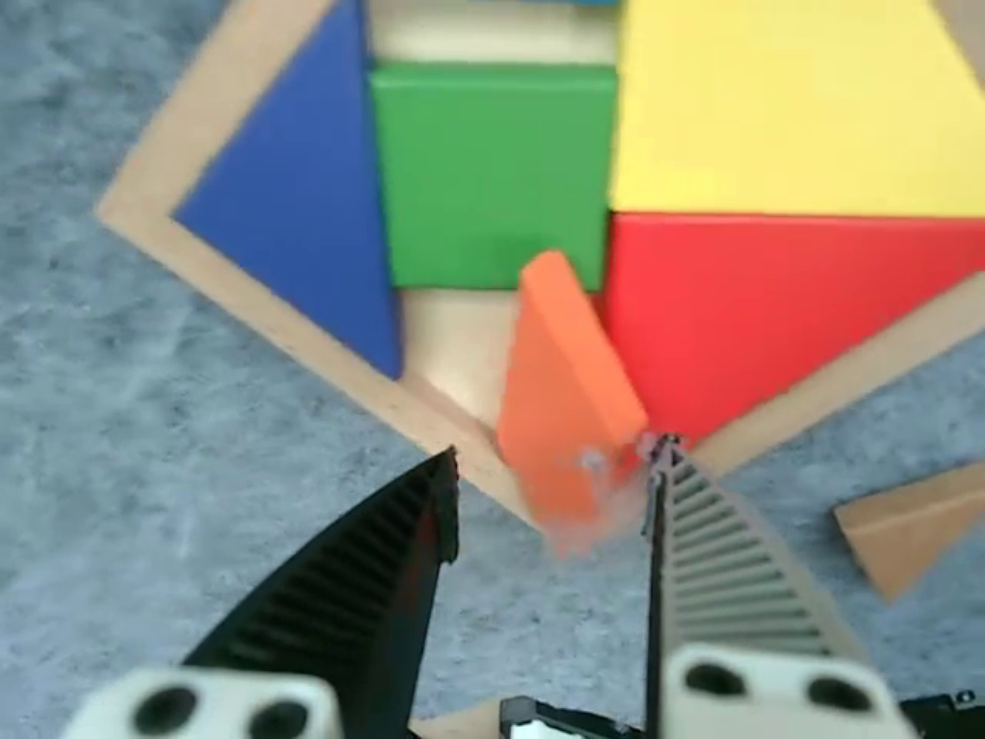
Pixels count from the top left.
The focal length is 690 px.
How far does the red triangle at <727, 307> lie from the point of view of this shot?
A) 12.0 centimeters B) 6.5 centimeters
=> A
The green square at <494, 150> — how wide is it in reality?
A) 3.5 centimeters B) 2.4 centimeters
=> A
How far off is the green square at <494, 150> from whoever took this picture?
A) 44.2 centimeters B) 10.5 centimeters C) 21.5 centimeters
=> B
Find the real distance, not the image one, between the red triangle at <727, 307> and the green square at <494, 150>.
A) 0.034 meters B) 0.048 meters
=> B
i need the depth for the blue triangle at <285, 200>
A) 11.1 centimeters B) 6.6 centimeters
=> A
